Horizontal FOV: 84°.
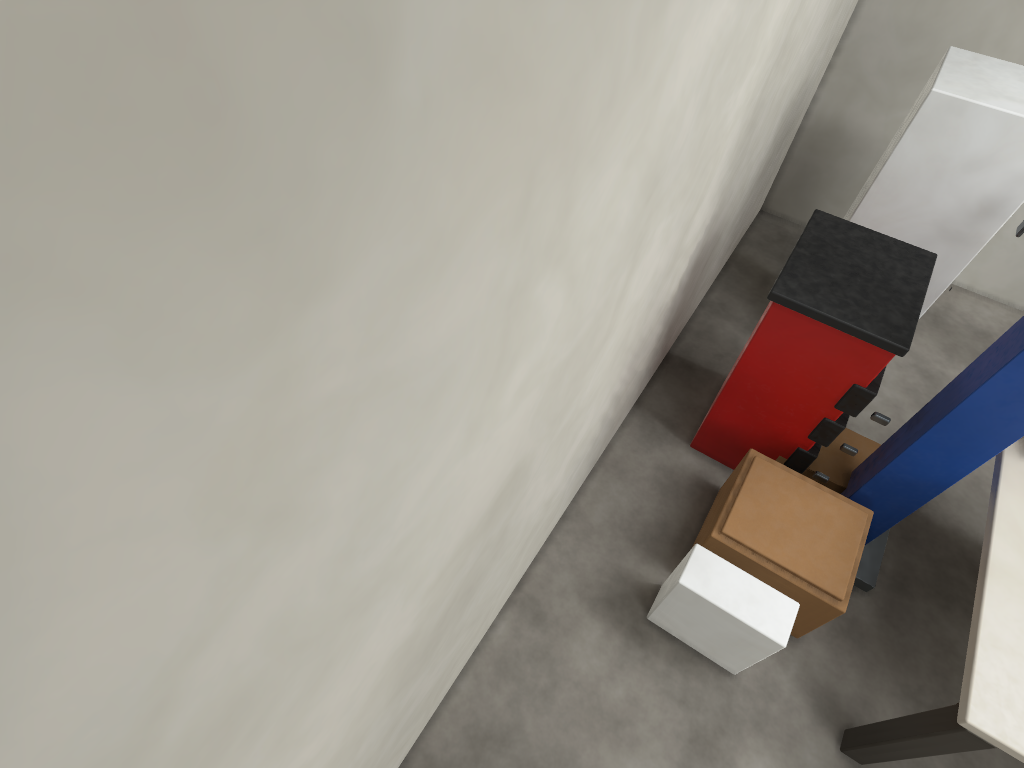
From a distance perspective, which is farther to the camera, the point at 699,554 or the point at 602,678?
the point at 602,678

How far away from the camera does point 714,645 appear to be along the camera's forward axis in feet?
8.273

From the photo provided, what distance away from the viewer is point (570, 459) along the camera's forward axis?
2384mm

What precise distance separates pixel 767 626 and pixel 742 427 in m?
1.069

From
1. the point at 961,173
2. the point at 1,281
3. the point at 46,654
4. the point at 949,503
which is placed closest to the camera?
the point at 1,281

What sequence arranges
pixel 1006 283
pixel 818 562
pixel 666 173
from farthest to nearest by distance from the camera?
pixel 1006 283, pixel 818 562, pixel 666 173

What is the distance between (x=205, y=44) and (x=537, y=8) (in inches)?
16.26

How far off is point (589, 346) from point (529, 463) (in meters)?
0.395

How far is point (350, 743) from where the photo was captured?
1.480 m

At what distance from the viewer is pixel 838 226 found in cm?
262.5

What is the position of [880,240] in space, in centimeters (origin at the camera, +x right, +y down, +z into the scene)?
(165.9, -64.6, 257.8)

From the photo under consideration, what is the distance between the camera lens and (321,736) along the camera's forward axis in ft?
4.049

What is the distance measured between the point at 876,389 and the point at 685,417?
117.1cm

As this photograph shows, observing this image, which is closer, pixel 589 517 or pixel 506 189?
pixel 506 189

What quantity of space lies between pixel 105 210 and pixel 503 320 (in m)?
0.685

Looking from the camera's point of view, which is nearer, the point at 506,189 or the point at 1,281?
the point at 1,281

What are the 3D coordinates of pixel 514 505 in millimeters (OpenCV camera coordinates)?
(8, 390, 1837)

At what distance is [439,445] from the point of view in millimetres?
1013

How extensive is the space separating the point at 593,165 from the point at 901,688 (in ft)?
9.540

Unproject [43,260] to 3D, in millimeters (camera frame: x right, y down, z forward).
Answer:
(-270, -71, 331)

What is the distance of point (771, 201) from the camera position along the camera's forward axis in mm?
4671

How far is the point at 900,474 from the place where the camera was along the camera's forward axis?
249.5 centimetres

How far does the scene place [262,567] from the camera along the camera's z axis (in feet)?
2.287
